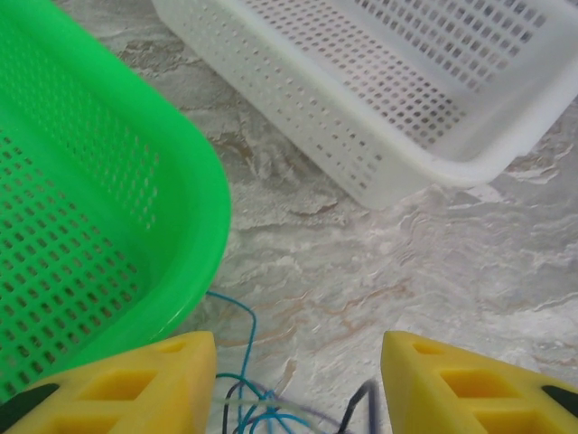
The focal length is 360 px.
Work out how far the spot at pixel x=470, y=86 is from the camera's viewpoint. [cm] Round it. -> about 35 centimeters
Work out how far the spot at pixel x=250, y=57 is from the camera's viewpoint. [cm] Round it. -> about 24 centimeters
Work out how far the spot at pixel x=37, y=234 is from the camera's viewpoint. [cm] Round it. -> about 21 centimeters
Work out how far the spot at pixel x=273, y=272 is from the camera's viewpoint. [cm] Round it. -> about 24 centimeters
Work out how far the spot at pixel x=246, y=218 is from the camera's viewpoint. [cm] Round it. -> about 25 centimeters
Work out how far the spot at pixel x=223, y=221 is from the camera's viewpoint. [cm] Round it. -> about 14 centimeters
